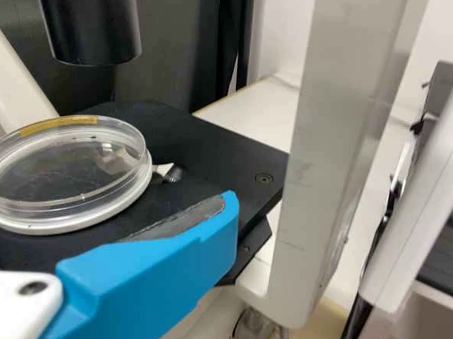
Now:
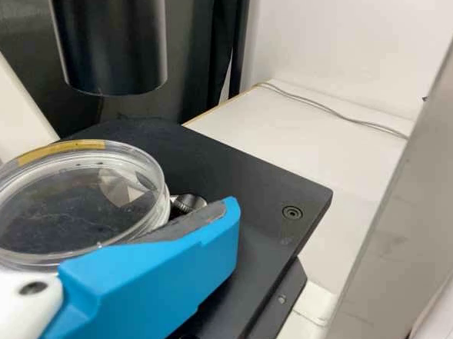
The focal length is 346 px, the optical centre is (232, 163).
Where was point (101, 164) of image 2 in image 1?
[95, 137]
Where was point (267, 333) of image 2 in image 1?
[229, 273]
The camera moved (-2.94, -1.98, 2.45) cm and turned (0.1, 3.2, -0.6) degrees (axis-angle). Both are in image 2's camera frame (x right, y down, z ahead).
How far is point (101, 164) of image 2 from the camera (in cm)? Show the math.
Same point in image 1: (95, 137)
Lens distortion: small
Corrected for the turn = (95, 137) rotated by (-0.1, -3.2, 0.6) degrees = (72, 135)
Disparity in x = 72 − 101 = -29 px
Pixels from centre = 72 − 232 = -160 px
Depth = (focal length × move right − pixels from centre × move ahead) / disparity = (346 × (-2.94) − (-160) × 2.45) / (-29) = (-1017.24 − (-392)) / (-29) = -625.24 / (-29) = 21.6 cm
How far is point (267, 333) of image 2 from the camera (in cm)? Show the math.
Same point in image 1: (229, 273)
Lens distortion: small
Corrected for the turn = (229, 273) rotated by (-0.1, -3.2, 0.6) degrees = (208, 274)
Disparity in x = 208 − 267 = -59 px
Pixels from centre = 208 − 232 = -24 px
Depth = (focal length × move right − pixels from centre × move ahead) / disparity = (346 × (-2.94) − (-24) × 2.45) / (-59) = (-1017.24 − (-58.8)) / (-59) = -958.44 / (-59) = 16.2 cm
